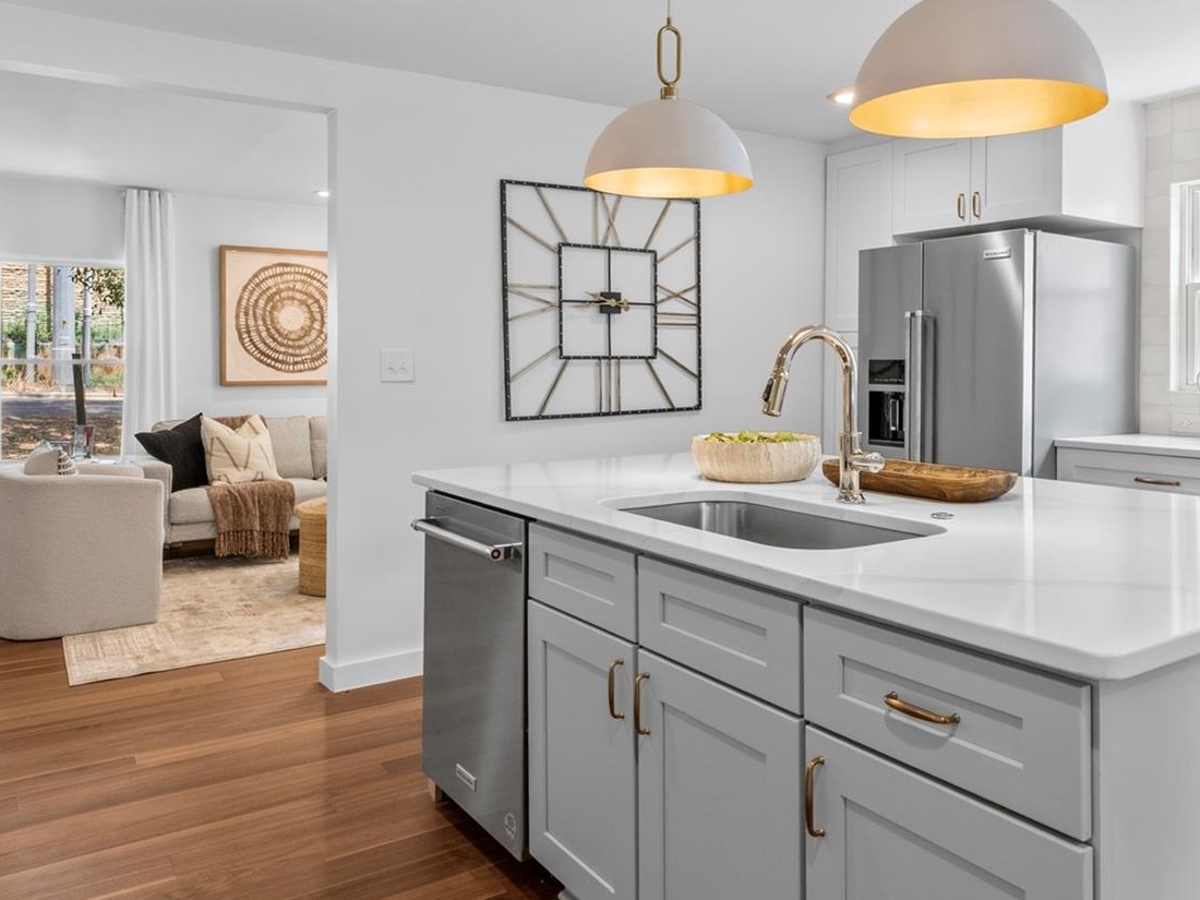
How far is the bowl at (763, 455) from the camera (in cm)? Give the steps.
Edge pixels: (691, 458), (820, 458)
Real size ≈ 35.7 cm
Size in pixels = 820 - 691 = 129 px
Focal length ≈ 930 px
Distance = focal length · real size / size in pixels = 930 · 35.7 / 129 = 257.4 cm
